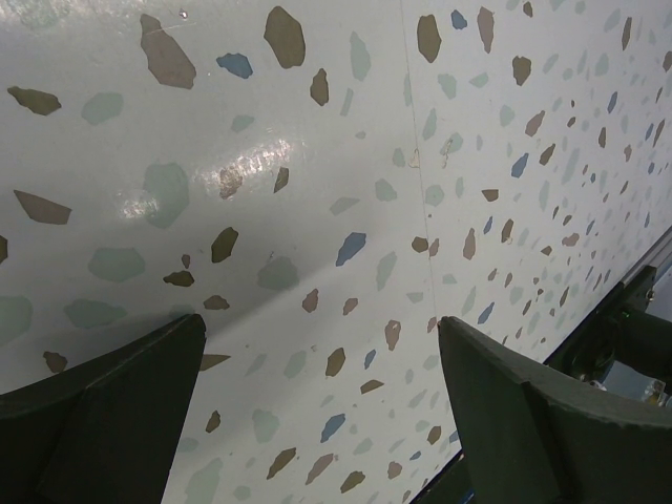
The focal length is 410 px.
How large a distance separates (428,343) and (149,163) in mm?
191

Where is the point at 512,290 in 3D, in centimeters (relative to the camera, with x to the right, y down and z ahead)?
(12.6, 2.6, 30.1)

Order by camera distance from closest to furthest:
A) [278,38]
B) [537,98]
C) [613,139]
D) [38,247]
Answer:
[38,247], [278,38], [537,98], [613,139]

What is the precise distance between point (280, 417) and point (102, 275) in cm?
10.8

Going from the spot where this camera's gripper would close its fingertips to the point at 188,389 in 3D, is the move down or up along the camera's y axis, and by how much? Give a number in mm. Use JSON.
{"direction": "down", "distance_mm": 19}

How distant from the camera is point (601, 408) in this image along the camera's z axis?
6.7 cm

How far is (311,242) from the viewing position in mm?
172

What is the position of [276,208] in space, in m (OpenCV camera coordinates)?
(-0.025, -0.018, 0.157)

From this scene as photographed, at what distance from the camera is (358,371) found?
0.22 m

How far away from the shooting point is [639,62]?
31.0 cm

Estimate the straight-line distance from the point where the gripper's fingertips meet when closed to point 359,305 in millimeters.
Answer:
57

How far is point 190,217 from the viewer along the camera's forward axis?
0.450 ft

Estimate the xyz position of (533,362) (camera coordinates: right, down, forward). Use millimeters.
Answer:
(46, 26, 98)

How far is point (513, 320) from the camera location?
0.32 metres

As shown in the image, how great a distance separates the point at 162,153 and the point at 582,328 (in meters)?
0.44

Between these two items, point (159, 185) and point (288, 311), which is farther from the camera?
point (288, 311)

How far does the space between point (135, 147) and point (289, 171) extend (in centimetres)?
5.4

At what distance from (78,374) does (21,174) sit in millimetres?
57

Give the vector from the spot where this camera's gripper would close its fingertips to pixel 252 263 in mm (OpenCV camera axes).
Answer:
(-27, -21, 10)

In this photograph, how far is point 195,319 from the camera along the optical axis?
0.14 meters

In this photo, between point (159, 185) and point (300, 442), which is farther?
point (300, 442)

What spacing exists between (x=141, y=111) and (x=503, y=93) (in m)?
0.18

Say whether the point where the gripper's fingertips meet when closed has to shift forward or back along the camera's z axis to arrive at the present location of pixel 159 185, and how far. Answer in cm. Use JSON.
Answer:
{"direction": "back", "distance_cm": 2.0}

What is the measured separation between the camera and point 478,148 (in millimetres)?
221

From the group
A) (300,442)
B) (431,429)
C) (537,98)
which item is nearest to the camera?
(300,442)

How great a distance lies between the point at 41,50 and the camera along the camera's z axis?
3.96 inches

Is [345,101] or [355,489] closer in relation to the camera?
[345,101]
